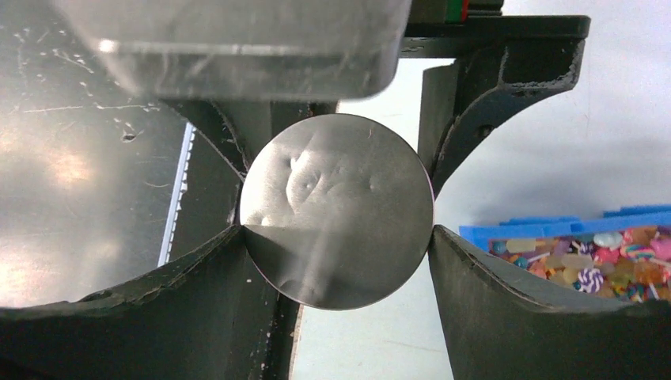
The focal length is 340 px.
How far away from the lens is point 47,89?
36.0 cm

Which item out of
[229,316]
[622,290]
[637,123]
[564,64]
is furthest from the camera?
[637,123]

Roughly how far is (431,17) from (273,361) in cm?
37.7

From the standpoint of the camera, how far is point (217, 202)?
366mm

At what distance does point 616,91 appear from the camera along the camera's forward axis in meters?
0.43

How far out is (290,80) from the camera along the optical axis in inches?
1.76

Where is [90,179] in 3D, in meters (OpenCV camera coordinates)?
(-0.262, -0.012, 0.356)

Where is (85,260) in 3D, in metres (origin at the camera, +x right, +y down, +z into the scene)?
(-0.262, 0.073, 0.350)

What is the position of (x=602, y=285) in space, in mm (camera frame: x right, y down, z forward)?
(279, 100, 356)

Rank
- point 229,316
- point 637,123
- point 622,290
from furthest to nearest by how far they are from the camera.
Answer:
point 637,123, point 622,290, point 229,316

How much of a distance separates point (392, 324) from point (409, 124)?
0.23 metres

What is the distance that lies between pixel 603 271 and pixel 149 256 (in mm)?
477

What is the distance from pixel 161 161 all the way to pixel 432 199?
32.5cm

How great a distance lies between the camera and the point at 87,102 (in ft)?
1.19

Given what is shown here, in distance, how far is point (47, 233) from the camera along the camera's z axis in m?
0.35

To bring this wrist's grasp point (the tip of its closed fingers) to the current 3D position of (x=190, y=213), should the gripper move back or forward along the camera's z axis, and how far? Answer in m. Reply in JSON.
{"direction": "forward", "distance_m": 0.213}

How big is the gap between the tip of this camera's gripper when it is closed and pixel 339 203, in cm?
1.7

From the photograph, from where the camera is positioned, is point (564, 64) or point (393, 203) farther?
point (393, 203)

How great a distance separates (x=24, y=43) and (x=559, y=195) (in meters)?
0.63

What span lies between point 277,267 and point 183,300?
56 mm

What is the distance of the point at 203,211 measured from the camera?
1.194 ft

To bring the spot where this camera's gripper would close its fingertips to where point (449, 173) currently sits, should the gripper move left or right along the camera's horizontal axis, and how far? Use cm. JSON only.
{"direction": "right", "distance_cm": 5.0}

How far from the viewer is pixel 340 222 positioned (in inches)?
5.45

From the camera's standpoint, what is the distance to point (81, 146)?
35.8 centimetres

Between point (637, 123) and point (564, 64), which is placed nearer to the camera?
point (564, 64)

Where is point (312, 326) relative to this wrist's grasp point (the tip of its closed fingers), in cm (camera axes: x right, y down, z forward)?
(-2.8, 13.0, 22.1)

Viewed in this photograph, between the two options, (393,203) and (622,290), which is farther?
(622,290)
